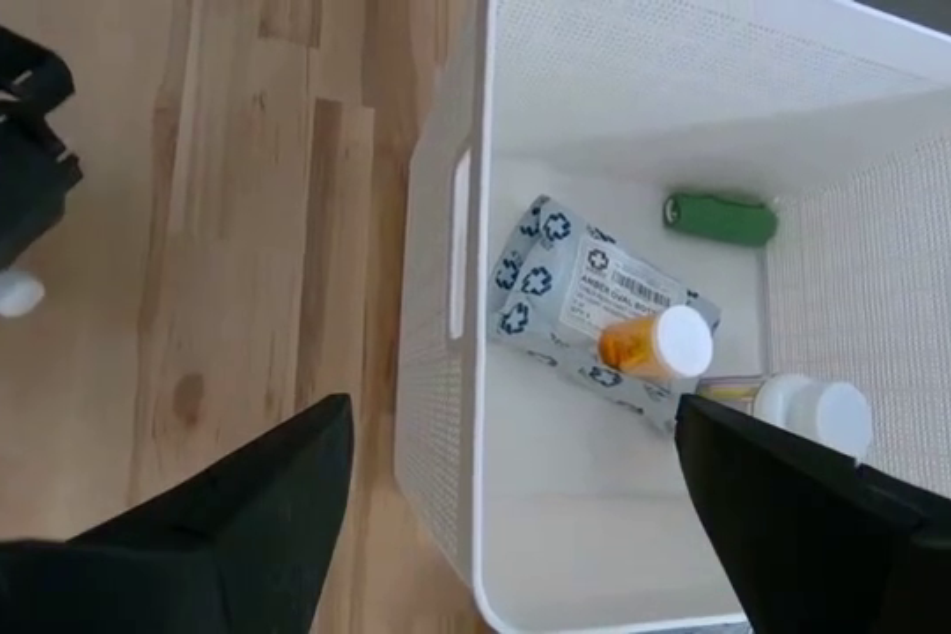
Prompt: Lateral shift needed to align the end effector with the white cap?
Response: Right by 10.4 cm

Prompt: How much lateral travel brings the tool tip in line with the grey-green wipes packet?
Response: Right by 6.4 cm

Prompt: Are my fingertips within 10 cm of the white bottle? (yes/no)
Response: No

Prompt: Would moving the gripper 12 cm in its pointing direction leave it still before the grey-green wipes packet? (yes/no)
Response: Yes

